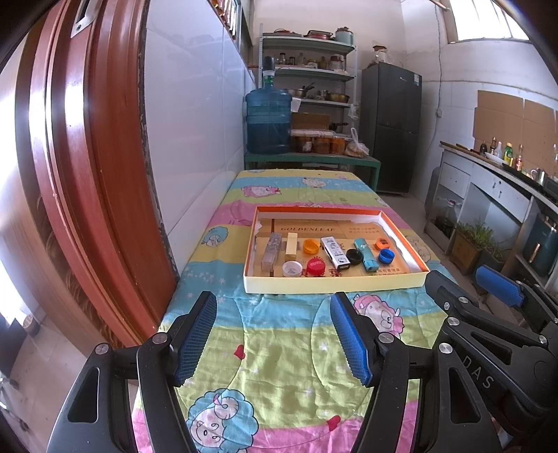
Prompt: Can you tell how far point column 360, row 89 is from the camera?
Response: Estimated at 182.7 centimetres.

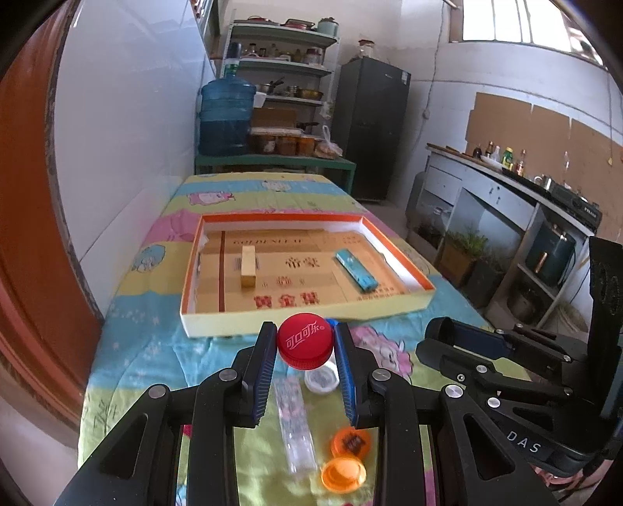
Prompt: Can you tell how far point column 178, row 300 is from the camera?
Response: Estimated at 24.8 centimetres.

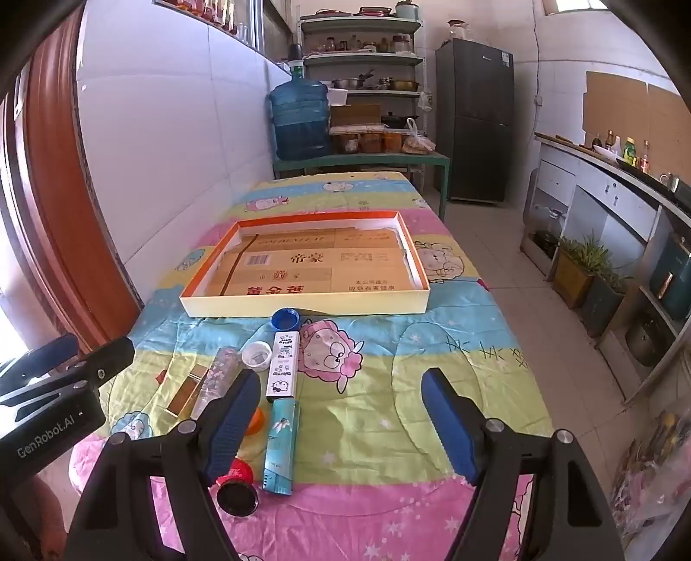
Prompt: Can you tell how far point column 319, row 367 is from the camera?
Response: Estimated at 24.6 centimetres.

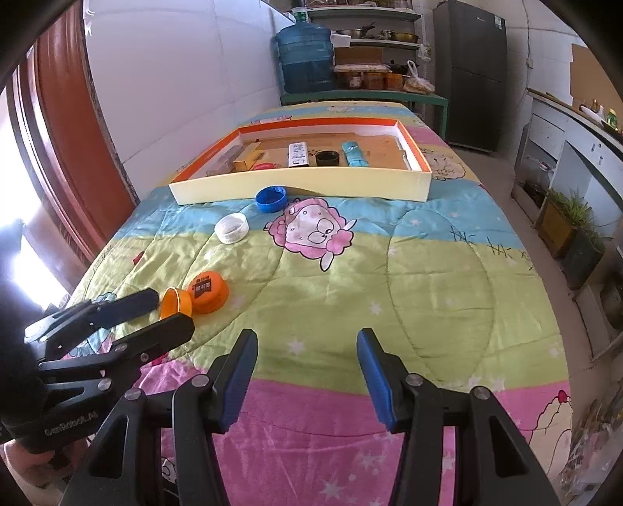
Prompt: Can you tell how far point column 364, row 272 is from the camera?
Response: Estimated at 16.4 centimetres.

